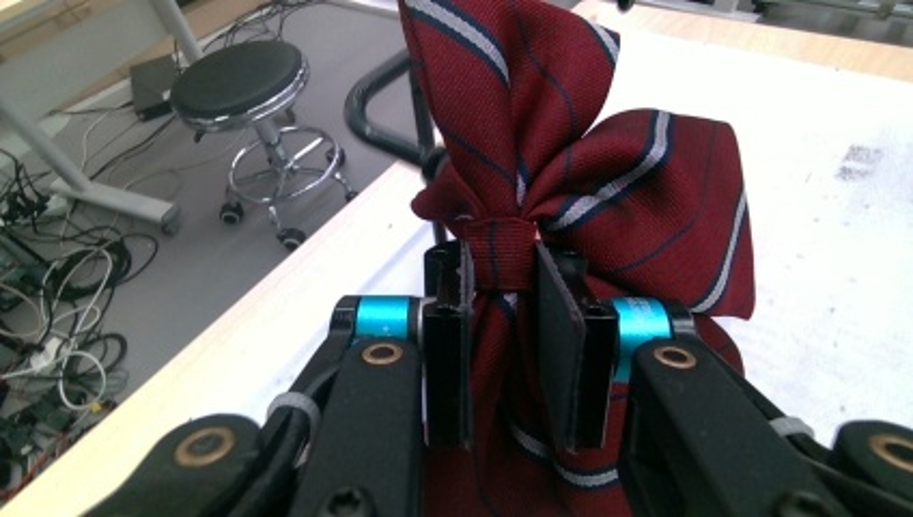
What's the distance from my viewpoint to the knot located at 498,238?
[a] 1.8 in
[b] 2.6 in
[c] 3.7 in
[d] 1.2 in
[c]
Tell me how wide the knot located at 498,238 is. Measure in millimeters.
13 mm
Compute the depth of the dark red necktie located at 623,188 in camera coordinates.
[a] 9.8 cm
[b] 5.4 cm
[a]
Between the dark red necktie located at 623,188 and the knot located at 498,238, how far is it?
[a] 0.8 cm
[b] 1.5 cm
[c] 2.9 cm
[c]
